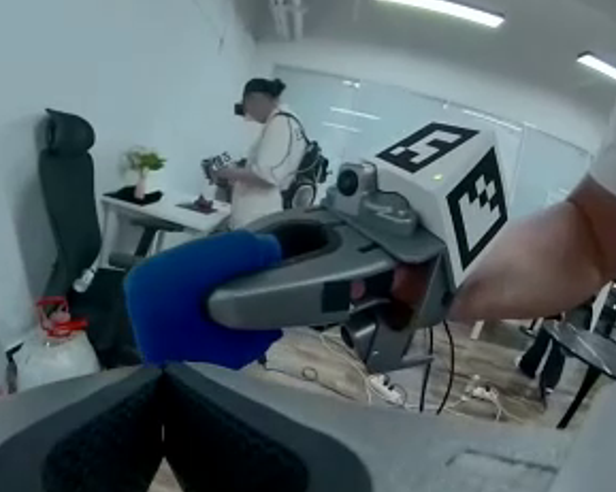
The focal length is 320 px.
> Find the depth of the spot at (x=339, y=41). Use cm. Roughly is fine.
Maybe 383 cm.
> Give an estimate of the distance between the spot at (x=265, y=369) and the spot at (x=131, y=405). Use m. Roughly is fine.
1.92 m or so.
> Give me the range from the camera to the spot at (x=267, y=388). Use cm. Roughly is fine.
It's 10 cm away.
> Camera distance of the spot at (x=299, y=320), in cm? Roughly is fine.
About 17 cm from the camera.
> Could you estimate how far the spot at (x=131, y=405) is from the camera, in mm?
80 mm.
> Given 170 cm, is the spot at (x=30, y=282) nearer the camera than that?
Yes.
